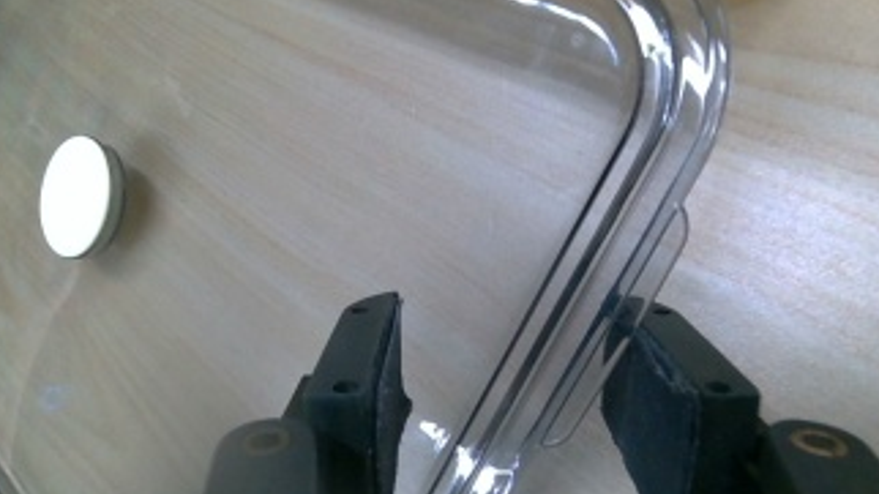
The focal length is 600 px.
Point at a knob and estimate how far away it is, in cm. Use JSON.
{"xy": [80, 195], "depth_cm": 18.4}
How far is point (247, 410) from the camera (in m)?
0.15
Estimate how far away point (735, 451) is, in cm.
6.8
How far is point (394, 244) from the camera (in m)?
0.14
